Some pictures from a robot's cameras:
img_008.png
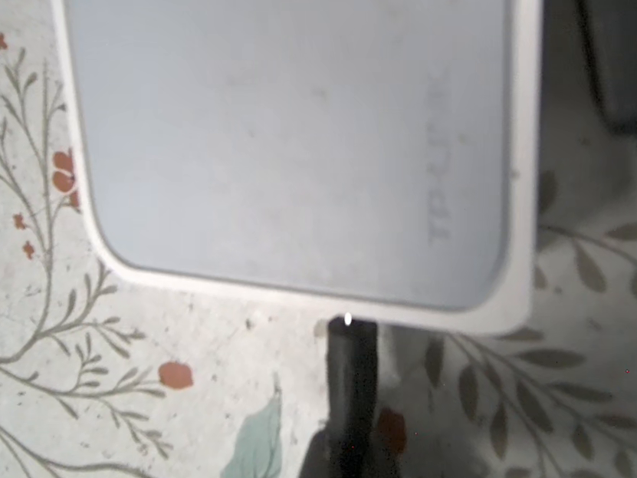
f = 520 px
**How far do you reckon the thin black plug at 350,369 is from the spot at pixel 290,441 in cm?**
3.6 cm

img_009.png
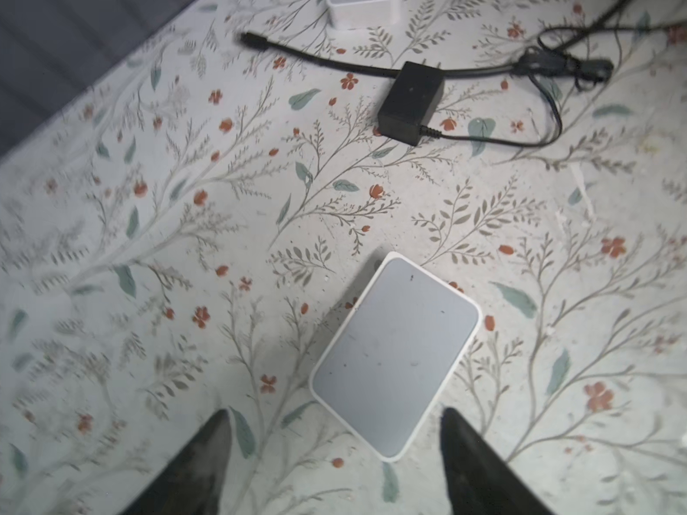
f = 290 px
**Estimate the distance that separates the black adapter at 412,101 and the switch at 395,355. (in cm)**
17.4 cm

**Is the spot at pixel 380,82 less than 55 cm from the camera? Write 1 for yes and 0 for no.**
1

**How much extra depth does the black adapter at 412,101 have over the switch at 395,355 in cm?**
4.0 cm

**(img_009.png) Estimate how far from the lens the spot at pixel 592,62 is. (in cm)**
22.2 cm

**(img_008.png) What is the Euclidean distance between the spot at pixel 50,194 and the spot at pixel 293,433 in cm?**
7.3 cm

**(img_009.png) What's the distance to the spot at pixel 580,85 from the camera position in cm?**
22.7 cm

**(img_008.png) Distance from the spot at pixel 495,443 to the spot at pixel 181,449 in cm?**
7.1 cm

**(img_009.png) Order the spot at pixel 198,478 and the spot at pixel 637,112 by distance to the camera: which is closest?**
The spot at pixel 198,478

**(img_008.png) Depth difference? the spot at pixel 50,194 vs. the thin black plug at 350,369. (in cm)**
3.8 cm

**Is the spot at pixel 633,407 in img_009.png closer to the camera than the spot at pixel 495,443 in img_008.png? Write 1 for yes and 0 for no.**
0

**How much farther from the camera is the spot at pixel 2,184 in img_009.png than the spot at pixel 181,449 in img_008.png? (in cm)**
21.2 cm

